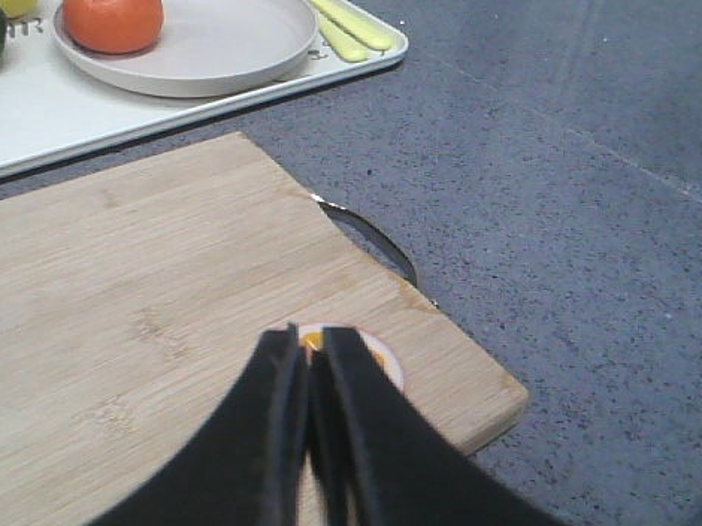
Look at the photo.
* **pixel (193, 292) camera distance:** 0.343 m
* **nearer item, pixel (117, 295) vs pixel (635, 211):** pixel (117, 295)
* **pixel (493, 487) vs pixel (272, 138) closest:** pixel (493, 487)
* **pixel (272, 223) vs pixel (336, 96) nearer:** pixel (272, 223)
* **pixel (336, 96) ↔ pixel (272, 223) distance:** 0.177 m
